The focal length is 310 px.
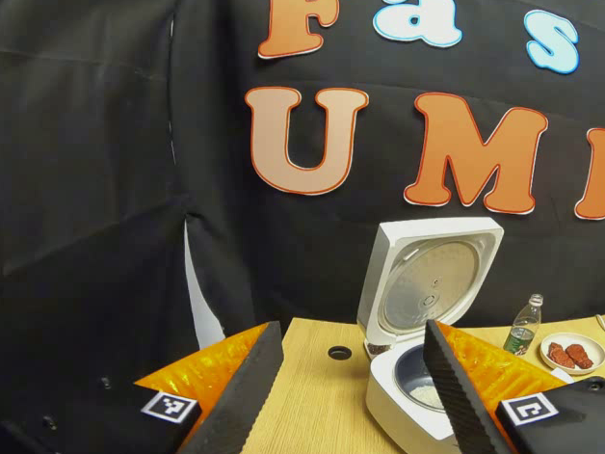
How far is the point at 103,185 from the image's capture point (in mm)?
597

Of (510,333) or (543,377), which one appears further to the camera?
(510,333)

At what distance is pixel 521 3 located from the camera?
1.512 ft

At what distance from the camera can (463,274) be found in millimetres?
450

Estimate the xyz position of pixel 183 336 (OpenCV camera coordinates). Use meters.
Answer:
(-0.409, 0.418, 0.921)

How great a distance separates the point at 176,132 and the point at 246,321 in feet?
2.465

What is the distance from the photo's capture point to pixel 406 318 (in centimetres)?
46.1

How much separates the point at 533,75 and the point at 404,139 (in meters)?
0.422

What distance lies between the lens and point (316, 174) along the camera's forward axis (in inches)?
30.80

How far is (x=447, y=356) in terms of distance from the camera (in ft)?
0.347

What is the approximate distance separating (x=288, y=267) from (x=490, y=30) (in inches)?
37.84

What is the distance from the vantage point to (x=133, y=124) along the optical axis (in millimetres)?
678

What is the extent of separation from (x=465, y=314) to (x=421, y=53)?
0.820m

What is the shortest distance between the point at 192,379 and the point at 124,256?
700 millimetres

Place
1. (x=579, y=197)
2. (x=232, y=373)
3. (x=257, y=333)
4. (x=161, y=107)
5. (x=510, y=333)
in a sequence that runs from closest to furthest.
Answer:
(x=232, y=373)
(x=257, y=333)
(x=510, y=333)
(x=579, y=197)
(x=161, y=107)

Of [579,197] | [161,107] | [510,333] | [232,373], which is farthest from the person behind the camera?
[161,107]

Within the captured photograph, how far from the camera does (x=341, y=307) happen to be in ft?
2.953

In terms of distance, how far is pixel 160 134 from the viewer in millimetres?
800

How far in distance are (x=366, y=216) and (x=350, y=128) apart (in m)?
0.256

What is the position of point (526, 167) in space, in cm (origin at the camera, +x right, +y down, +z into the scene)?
(55.5, -16.2, 60.6)

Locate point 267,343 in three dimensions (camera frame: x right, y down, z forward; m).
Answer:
(-0.018, 0.063, 0.136)

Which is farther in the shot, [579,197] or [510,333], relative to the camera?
[579,197]

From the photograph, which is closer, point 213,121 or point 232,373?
point 232,373
